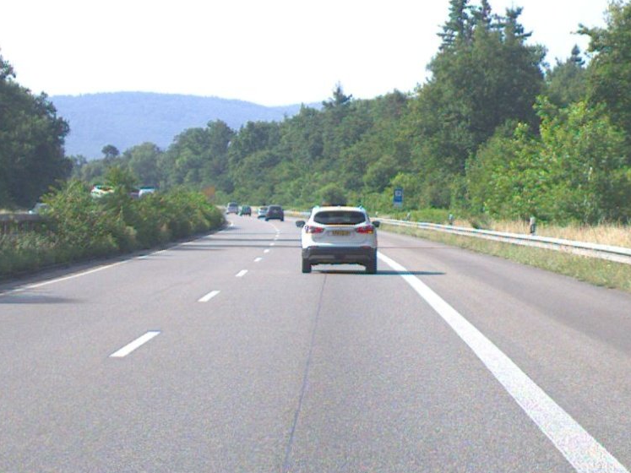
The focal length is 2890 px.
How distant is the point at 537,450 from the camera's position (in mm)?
17609

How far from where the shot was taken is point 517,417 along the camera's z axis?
20.4m

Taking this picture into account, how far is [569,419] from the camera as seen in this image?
19986 mm

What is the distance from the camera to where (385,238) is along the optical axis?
6680 cm

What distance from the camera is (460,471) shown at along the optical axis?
53.4 feet

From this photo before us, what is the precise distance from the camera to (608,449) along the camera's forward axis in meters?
17.8

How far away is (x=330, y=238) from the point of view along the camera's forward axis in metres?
66.8

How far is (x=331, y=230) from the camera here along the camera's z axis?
220ft

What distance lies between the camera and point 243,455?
17.3 meters
